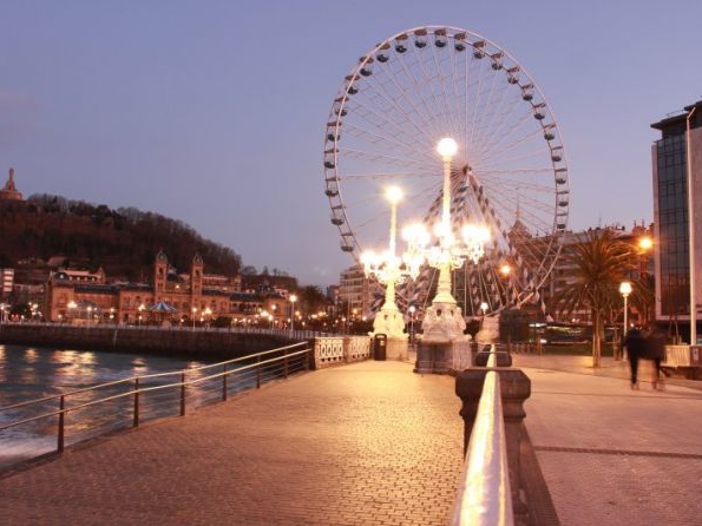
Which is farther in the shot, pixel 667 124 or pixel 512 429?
pixel 667 124

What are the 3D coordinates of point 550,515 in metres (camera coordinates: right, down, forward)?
(1.84, 2.34, 7.11)

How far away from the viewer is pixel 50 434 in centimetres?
2224

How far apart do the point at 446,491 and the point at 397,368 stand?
21.9m

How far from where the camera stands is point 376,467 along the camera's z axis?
964 cm

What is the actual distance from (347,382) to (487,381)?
17554 mm

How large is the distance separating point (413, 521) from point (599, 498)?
7.41ft

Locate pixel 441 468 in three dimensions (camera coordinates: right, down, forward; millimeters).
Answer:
(1129, 2559, 9573)

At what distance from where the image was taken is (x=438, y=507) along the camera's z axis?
7.61 metres

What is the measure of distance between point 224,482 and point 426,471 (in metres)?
2.45

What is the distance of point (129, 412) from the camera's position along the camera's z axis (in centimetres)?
3052

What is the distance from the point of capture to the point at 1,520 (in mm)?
7069

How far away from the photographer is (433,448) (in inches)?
435

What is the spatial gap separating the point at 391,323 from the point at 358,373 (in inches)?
502

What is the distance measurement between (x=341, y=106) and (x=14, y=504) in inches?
1478

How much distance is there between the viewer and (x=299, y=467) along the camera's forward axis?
9612mm

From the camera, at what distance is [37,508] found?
24.7ft

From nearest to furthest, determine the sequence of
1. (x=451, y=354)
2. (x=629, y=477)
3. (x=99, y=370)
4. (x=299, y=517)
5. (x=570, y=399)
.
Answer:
(x=299, y=517) → (x=629, y=477) → (x=570, y=399) → (x=451, y=354) → (x=99, y=370)

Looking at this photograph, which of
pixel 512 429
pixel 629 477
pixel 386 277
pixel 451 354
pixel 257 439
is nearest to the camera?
pixel 512 429

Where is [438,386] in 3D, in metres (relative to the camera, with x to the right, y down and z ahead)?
(2.52, 3.55, 22.19)

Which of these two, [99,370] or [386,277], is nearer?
[386,277]

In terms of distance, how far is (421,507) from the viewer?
24.9 feet

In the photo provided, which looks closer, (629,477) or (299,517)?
(299,517)
